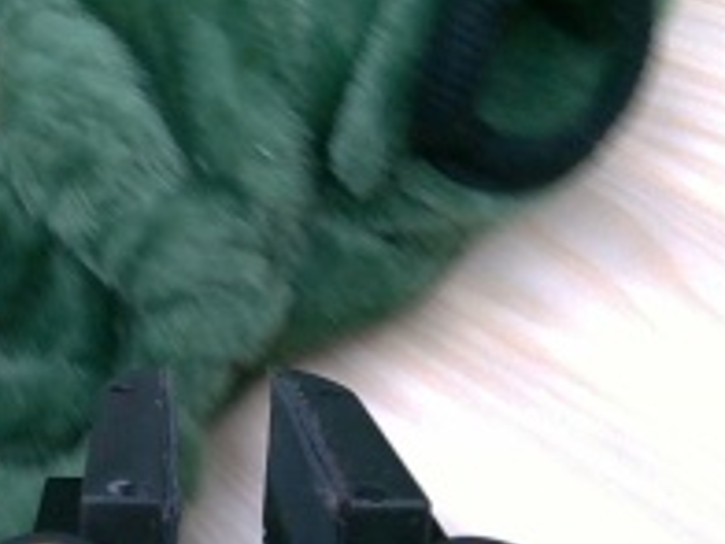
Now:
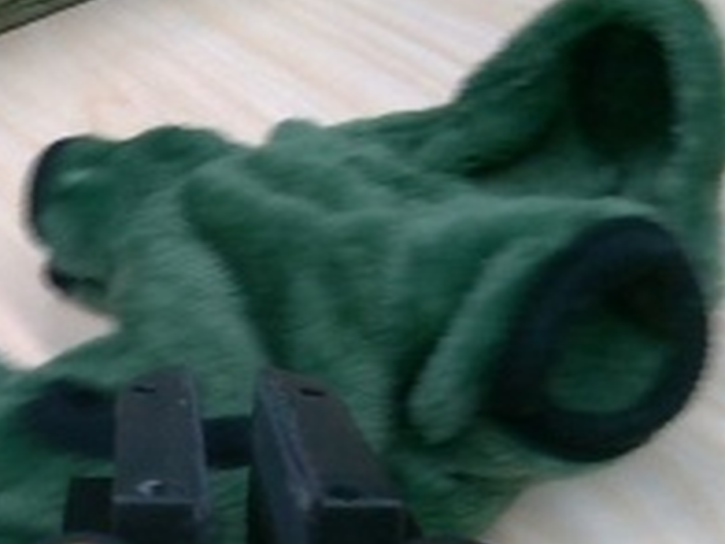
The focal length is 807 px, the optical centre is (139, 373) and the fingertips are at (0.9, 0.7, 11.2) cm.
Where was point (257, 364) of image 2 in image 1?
[159, 135]
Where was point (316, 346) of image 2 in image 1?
[222, 98]
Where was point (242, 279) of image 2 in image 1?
[136, 49]
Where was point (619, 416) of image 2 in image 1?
[560, 137]
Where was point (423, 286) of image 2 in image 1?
[334, 9]
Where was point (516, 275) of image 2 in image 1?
out of view
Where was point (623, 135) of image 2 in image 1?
out of view
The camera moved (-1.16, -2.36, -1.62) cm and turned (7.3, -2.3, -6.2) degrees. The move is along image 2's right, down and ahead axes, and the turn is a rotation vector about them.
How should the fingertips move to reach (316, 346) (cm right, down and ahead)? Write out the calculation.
In image 1: (222, 98)
Lens distortion: small
With the camera's turn undone = (222, 98) rotated by (-7.3, 2.3, 6.2) degrees = (275, 219)
Shift in y = 219 - 346 = -127 px
Pixels from centre = 219 - 373 = -154 px
Depth = (focal length * move down - pixels from centre * move ahead) / shift = (807 * (-2.36) - (-154) * (-1.62)) / (-127) = (-1904.52 - 249.48) / (-127) = -2154 / (-127) = 17.0 cm
Right of the camera = (x - centre x) * depth / focal length = (316 - 139) * 17.0 / 807 = 3.7 cm
Down from the camera = (y - centre y) * depth / focal length = (346 - 373) * 17.0 / 807 = -0.6 cm
From the fingertips = (right, down, depth) - fingertips = (3.7, -0.6, 17.0) - (0.9, 0.7, 11.2) = (2.8, -1.3, 5.8) cm
Between the fingers? no
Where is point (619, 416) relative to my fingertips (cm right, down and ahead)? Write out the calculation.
In image 1: (560, 137)
Lens distortion: small
With the camera's turn undone = (560, 137) rotated by (-7.3, 2.3, 6.2) degrees = (608, 289)
Shift in y = 289 - 416 = -127 px
Pixels from centre = 289 - 373 = -84 px
Depth = (focal length * move down - pixels from centre * move ahead) / shift = (807 * (-2.36) - (-84) * (-1.62)) / (-127) = (-1904.52 - 136.08) / (-127) = -2040.6 / (-127) = 16.1 cm
Right of the camera = (x - centre x) * depth / focal length = (619 - 139) * 16.1 / 807 = 9.6 cm
Down from the camera = (y - centre y) * depth / focal length = (416 - 373) * 16.1 / 807 = 0.9 cm
From the fingertips = (right, down, depth) - fingertips = (9.6, 0.9, 16.1) - (0.9, 0.7, 11.2) = (8.7, 0.2, 4.9) cm
Between the fingers? no
